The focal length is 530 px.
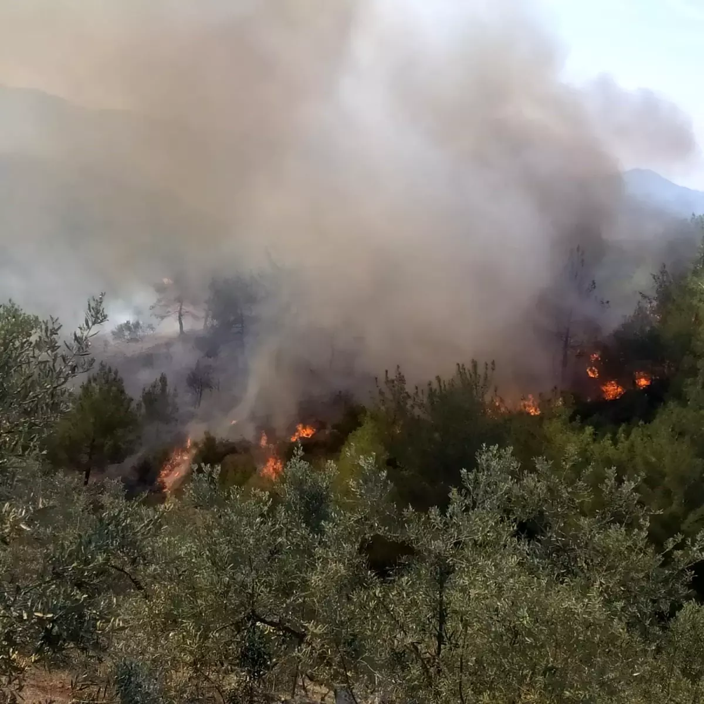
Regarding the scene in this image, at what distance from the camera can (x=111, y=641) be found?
16.7ft

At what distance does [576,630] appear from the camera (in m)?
3.57

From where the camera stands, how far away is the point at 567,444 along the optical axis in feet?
41.2

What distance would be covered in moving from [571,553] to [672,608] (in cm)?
318

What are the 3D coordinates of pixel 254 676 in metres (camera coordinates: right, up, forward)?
(-0.85, -2.82, 4.64)

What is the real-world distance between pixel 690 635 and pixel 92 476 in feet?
60.4

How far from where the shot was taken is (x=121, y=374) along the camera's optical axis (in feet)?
94.8

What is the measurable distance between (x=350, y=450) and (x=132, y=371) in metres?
20.8

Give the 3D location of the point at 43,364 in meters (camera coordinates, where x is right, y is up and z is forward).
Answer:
(-2.27, -0.09, 3.92)

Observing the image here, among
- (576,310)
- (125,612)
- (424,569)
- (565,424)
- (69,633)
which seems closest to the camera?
(69,633)

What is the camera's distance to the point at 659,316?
19406 mm

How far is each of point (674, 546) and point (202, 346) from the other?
28997 millimetres

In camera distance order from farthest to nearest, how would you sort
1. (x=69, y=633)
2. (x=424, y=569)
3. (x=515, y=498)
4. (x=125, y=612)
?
(x=515, y=498) → (x=125, y=612) → (x=424, y=569) → (x=69, y=633)

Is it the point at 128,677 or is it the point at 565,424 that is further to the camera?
the point at 565,424

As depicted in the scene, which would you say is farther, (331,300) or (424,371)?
(331,300)

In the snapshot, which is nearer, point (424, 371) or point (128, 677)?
point (128, 677)

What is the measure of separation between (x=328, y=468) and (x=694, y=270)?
16781 mm

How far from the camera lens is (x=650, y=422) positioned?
595 inches

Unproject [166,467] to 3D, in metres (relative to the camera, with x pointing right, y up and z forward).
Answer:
(-8.94, -5.60, 25.75)

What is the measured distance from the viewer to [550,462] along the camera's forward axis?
7641 millimetres

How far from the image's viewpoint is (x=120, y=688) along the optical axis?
4230 mm

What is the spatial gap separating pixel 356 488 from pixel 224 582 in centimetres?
143

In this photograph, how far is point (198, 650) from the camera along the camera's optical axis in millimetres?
4664
